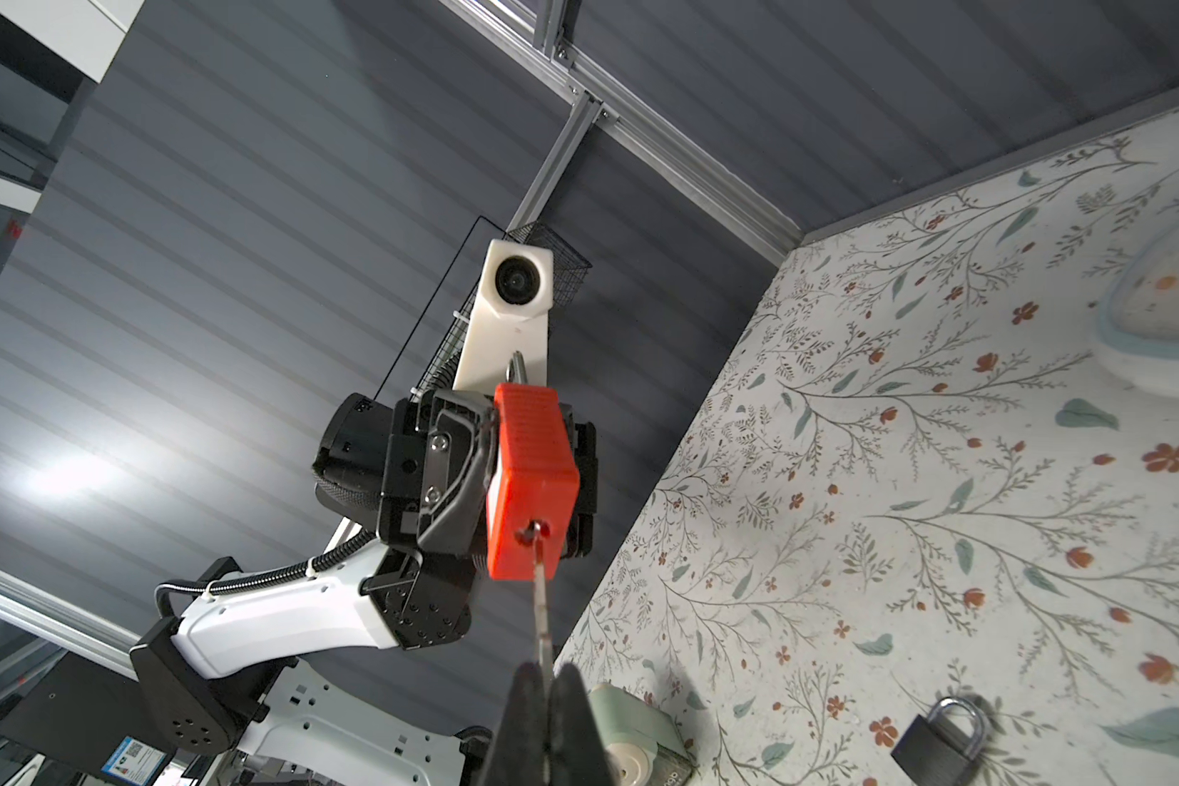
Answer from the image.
If the gripper traveled in a straight line from the camera to each object, which trip would be longer, the white label seen at (x=135, y=762) or the padlock seen at (x=933, y=753)? -> The white label
To drag the white label seen at (x=135, y=762) away from the padlock seen at (x=933, y=753), should I pull it leftward in the picture? -> Yes
If someone denied that the white label seen at (x=135, y=762) is nearer the camera than the padlock seen at (x=933, y=753), would they be wrong or right? -> Right
If a laser pointer's dot moved from the padlock seen at (x=933, y=753) to the white label seen at (x=135, y=762) on a screen displaying this picture, would it travel left or right? -> Left
